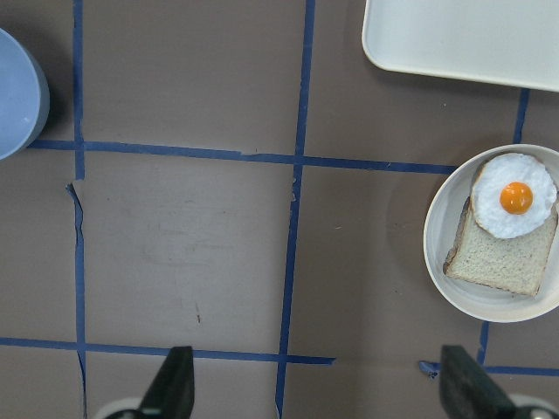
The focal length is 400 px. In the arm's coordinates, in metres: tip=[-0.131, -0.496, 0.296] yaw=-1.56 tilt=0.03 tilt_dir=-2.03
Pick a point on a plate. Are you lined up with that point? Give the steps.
Plate: pixel (486, 303)
Spot straight below the gripper: (288, 228)
Error right in the picture ≈ 0.223 m
Error up in the picture ≈ -0.090 m
Picture right, in the arm's axes = (cos(yaw), sin(yaw)) = (cos(-1.56), sin(-1.56)) = (0.011, -1.000)
Picture up, in the arm's axes = (-sin(yaw), cos(yaw)) = (1.000, 0.011)
Move = error right * picture right + error up * picture up = 0.223 * (0.011, -1.000) + (-0.090) * (1.000, 0.011) = (-0.088, -0.224) m
Target = tip + move = (-0.131, -0.496) + (-0.088, -0.224) = (-0.219, -0.720) m
Length of the move = sqrt((-0.088)^2 + (-0.224)^2) = 0.241 m
Lined up (within 0.02 m)? 0.241 >= 0.02, so no
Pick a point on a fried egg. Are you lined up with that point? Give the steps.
Fried egg: pixel (513, 189)
Spot straight below the gripper: (288, 228)
Error right in the picture ≈ 0.234 m
Error up in the picture ≈ 0.040 m
Picture right, in the arm's axes = (cos(yaw), sin(yaw)) = (cos(-1.56), sin(-1.56)) = (0.011, -1.000)
Picture up, in the arm's axes = (-sin(yaw), cos(yaw)) = (1.000, 0.011)
Move = error right * picture right + error up * picture up = 0.234 * (0.011, -1.000) + 0.040 * (1.000, 0.011) = (0.043, -0.234) m
Target = tip + move = (-0.131, -0.496) + (0.043, -0.234) = (-0.088, -0.730) m
Length of the move = sqrt(0.043^2 + (-0.234)^2) = 0.238 m
Lined up (within 0.02 m)? 0.238 >= 0.02, so no
